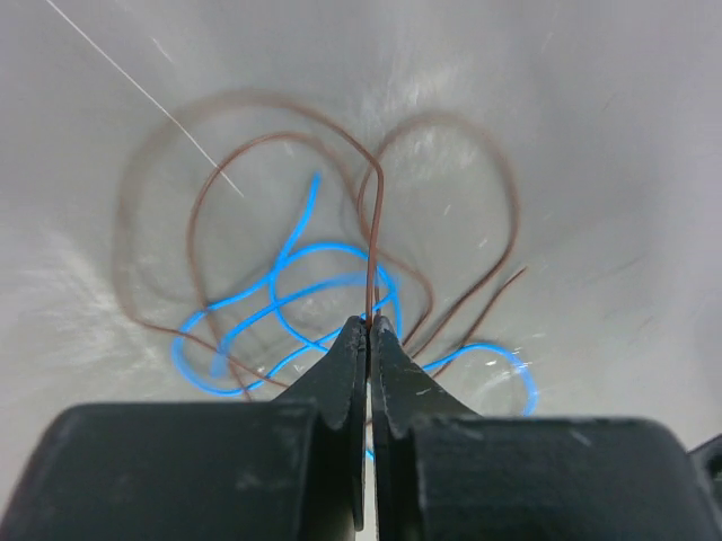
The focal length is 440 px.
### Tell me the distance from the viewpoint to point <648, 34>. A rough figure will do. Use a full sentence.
Measured from the camera, point <648, 34> is 18 cm away.

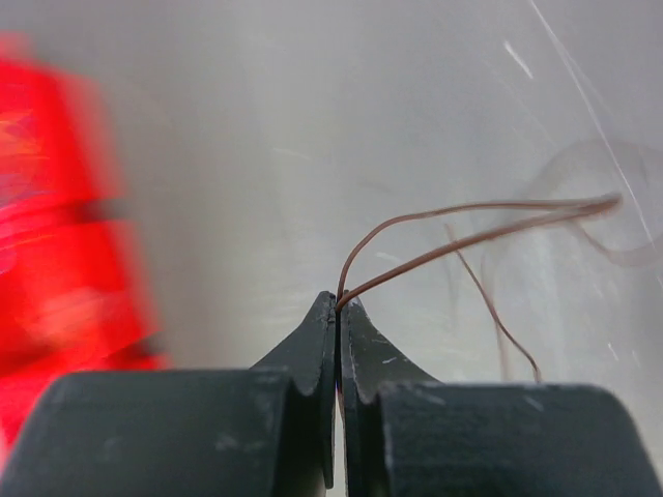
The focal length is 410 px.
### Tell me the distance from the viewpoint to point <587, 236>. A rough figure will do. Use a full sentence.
Measured from the camera, point <587, 236> is 28 cm away.

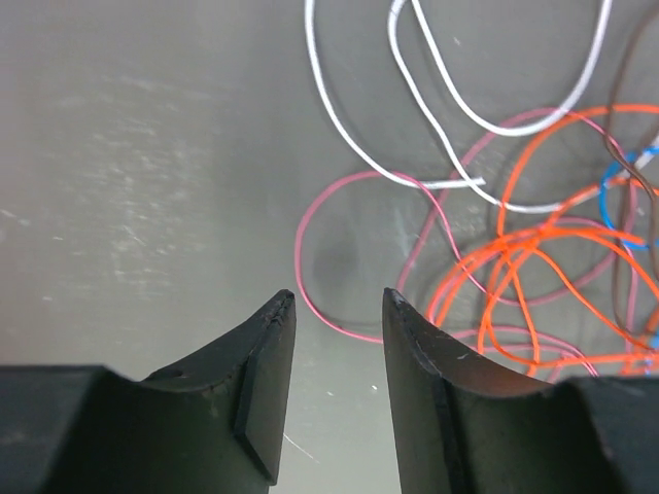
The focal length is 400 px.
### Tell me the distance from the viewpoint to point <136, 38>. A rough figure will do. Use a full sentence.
Measured from the camera, point <136, 38> is 14 cm away.

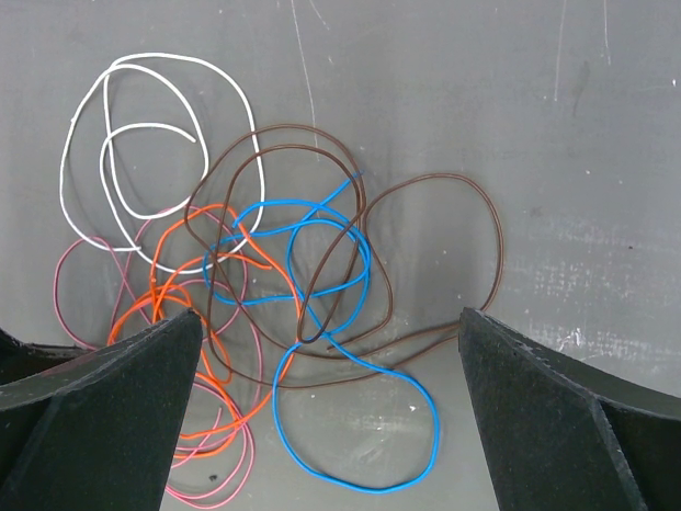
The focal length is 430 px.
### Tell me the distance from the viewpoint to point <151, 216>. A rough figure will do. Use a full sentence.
Measured from the camera, point <151, 216> is 26 cm away.

